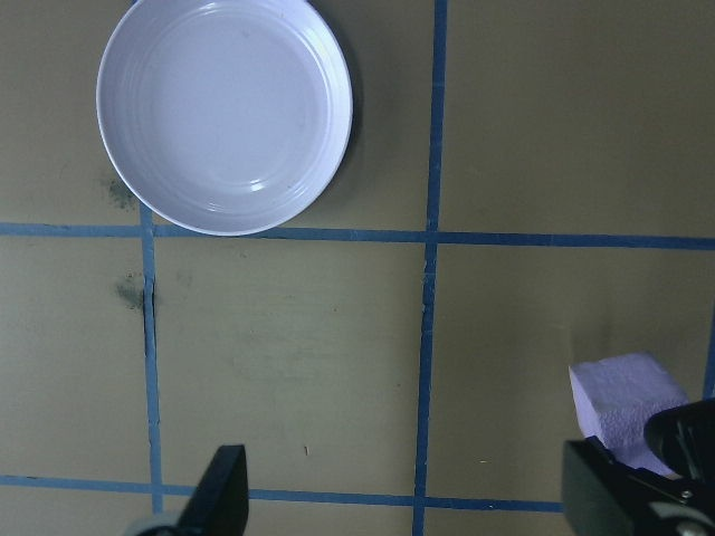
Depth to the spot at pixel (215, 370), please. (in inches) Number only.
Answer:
17.9
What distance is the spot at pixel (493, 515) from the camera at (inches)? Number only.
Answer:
18.2
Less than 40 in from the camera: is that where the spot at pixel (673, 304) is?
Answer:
yes
